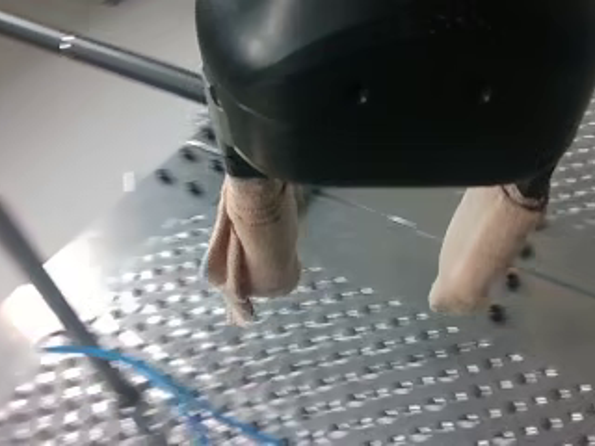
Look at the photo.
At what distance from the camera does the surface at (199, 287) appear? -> About 0.383 m from the camera.
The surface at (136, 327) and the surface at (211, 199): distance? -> That's roughly 0.118 m.
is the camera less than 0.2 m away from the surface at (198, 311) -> No
